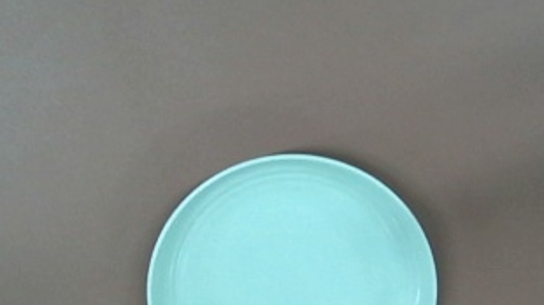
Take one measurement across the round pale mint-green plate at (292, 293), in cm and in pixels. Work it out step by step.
Real size ≈ 19.7 cm
Edge pixels: (148, 290), (436, 290)
Size in the image = 436 - 148 = 288 px
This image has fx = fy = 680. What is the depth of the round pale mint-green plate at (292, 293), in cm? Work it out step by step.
Distance = focal length × real size / size in the image = 680 × 19.7 / 288 = 46.5 cm
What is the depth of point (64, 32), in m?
0.440
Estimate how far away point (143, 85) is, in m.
0.450
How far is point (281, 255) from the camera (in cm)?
47.9
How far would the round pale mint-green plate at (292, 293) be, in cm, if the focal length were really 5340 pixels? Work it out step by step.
Distance = focal length × real size / size in the image = 5340 × 19.7 / 288 = 365.3 cm
